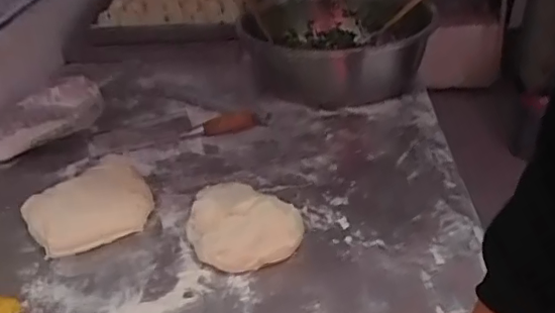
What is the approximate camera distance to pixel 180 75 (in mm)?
1276

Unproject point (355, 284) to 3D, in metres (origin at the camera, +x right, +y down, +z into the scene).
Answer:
(0.095, 0.155, 0.687)

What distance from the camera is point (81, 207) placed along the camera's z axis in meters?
0.765

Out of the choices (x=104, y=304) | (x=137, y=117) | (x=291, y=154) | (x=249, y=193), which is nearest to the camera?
(x=104, y=304)

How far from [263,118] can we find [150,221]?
1.126ft

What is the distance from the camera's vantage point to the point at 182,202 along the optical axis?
33.14 inches

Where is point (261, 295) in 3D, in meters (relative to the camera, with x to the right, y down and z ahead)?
(-0.018, 0.164, 0.672)

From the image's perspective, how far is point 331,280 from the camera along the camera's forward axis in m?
0.691

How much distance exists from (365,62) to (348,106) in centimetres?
8.9

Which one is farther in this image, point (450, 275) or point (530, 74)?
point (530, 74)

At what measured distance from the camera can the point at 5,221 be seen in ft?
2.627

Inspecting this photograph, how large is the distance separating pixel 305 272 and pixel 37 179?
1.550 feet

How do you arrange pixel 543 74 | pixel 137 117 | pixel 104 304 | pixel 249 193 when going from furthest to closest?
pixel 543 74
pixel 137 117
pixel 249 193
pixel 104 304

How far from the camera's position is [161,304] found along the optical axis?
66.8cm

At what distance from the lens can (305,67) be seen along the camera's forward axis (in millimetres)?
1330

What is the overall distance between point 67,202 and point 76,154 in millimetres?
207

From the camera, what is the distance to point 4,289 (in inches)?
28.48

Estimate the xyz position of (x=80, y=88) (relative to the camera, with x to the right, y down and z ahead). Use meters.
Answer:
(-0.366, -0.126, 1.083)

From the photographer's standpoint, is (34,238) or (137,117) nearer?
(34,238)

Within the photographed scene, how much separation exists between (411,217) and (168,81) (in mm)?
672

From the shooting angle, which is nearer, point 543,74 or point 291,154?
point 291,154

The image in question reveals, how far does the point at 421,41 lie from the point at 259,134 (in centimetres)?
36.1

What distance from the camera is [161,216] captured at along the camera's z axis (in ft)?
2.657
